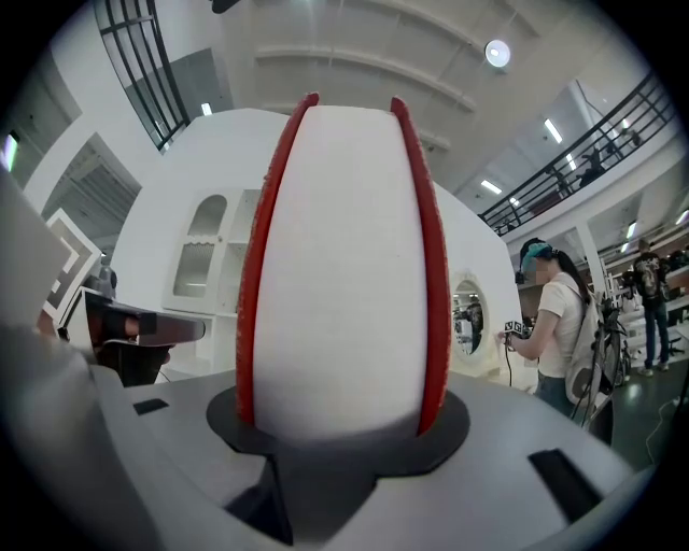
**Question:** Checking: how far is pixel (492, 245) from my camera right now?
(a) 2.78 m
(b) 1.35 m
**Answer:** (b)

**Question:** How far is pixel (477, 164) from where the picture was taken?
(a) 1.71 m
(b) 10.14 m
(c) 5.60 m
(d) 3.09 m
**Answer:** (d)

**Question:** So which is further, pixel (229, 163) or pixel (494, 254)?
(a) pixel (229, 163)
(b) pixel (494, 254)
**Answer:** (b)

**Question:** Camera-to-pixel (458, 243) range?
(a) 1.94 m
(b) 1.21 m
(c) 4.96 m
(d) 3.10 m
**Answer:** (b)

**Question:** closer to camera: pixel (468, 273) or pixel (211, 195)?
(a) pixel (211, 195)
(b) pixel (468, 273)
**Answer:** (a)

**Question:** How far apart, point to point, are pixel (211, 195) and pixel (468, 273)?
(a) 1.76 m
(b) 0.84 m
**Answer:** (a)

